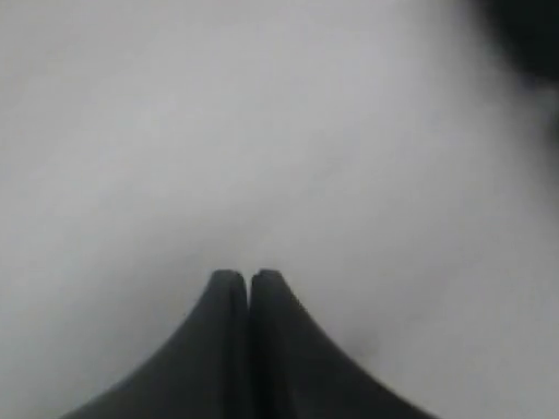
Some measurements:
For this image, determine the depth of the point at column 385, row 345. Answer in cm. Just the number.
28.1
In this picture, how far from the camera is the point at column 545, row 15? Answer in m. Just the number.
0.267
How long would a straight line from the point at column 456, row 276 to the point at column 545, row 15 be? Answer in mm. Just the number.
136
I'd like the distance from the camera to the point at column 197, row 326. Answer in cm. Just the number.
8.9
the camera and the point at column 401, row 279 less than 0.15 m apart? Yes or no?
No.
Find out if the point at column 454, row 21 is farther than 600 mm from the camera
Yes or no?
No.
